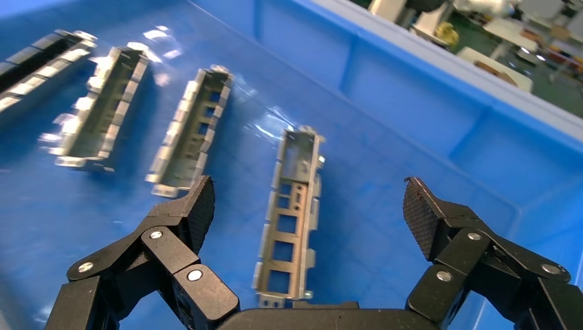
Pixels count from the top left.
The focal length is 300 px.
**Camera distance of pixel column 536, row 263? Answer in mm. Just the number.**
90

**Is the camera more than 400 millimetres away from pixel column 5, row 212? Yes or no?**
No

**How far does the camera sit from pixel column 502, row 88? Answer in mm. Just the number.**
237

